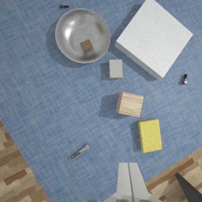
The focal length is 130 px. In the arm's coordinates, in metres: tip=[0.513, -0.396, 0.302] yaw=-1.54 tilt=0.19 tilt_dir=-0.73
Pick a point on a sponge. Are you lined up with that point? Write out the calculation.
Sponge: at (149, 135)
Where the gripper would land: (105, 117)
Gap right in the picture ≈ 0.131 m
Gap up in the picture ≈ -0.049 m
Picture right, in the arm's axes = (cos(yaw), sin(yaw)) = (cos(-1.54), sin(-1.54)) = (0.031, -1.000)
Picture up, in the arm's axes = (-sin(yaw), cos(yaw)) = (1.000, 0.031)
Move = gap right · picture right + gap up · picture up = 0.131 · (0.031, -1.000) + (-0.049) · (1.000, 0.031) = (-0.045, -0.133) m
New position = tip + move = (0.513, -0.396) + (-0.045, -0.133) = (0.468, -0.529) m
Length of the move = √((-0.045)² + (-0.133)²) = 0.140 m
Lined up (within 0.02 m)? 0.140 ≥ 0.02, so no
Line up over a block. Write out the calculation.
Block: at (129, 104)
Where the gripper would land: (105, 117)
Gap right in the picture ≈ 0.061 m
Gap up in the picture ≈ 0.044 m
Picture right, in the arm's axes = (cos(yaw), sin(yaw)) = (cos(-1.54), sin(-1.54)) = (0.031, -1.000)
Picture up, in the arm's axes = (-sin(yaw), cos(yaw)) = (1.000, 0.031)
Move = gap right · picture right + gap up · picture up = 0.061 · (0.031, -1.000) + 0.044 · (1.000, 0.031) = (0.046, -0.060) m
New position = tip + move = (0.513, -0.396) + (0.046, -0.060) = (0.559, -0.456) m
Length of the move = √(0.046² + (-0.060)²) = 0.076 m
Lined up to begin with (within 0.02 m)? 0.076 ≥ 0.02, so no
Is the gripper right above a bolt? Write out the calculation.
Bolt: at (80, 151)
Where the gripper would land: (105, 117)
Gap right in the picture ≈ -0.072 m
Gap up in the picture ≈ -0.098 m
Picture right, in the arm's axes = (cos(yaw), sin(yaw)) = (cos(-1.54), sin(-1.54)) = (0.031, -1.000)
Picture up, in the arm's axes = (-sin(yaw), cos(yaw)) = (1.000, 0.031)
Move = gap right · picture right + gap up · picture up = -0.072 · (0.031, -1.000) + (-0.098) · (1.000, 0.031) = (-0.100, 0.069) m
New position = tip + move = (0.513, -0.396) + (-0.100, 0.069) = (0.413, -0.327) m
Length of the move = √((-0.100)² + 0.069²) = 0.121 m
Lined up (within 0.02 m)? 0.121 ≥ 0.02, so no
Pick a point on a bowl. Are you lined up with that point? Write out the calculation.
Bowl: at (81, 31)
Where the gripper would land: (105, 117)
Gap right in the picture ≈ -0.074 m
Gap up in the picture ≈ 0.253 m
Picture right, in the arm's axes = (cos(yaw), sin(yaw)) = (cos(-1.54), sin(-1.54)) = (0.031, -1.000)
Picture up, in the arm's axes = (-sin(yaw), cos(yaw)) = (1.000, 0.031)
Move = gap right · picture right + gap up · picture up = -0.074 · (0.031, -1.000) + 0.253 · (1.000, 0.031) = (0.251, 0.082) m
New position = tip + move = (0.513, -0.396) + (0.251, 0.082) = (0.764, -0.314) m
Length of the move = √(0.251² + 0.082²) = 0.264 m
Lined up (within 0.02 m)? 0.264 ≥ 0.02, so no
